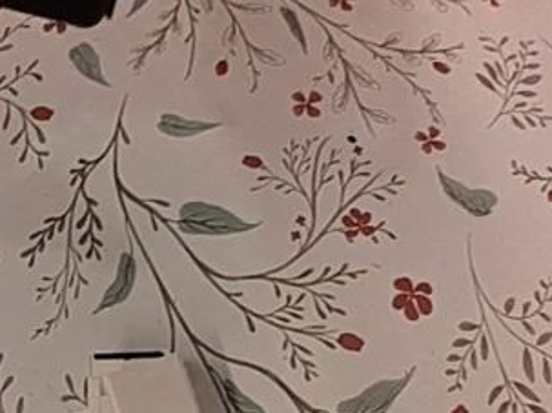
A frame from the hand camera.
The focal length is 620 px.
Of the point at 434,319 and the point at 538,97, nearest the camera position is the point at 434,319.
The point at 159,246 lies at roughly 9.5 inches from the camera.
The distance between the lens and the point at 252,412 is 8.5 inches.
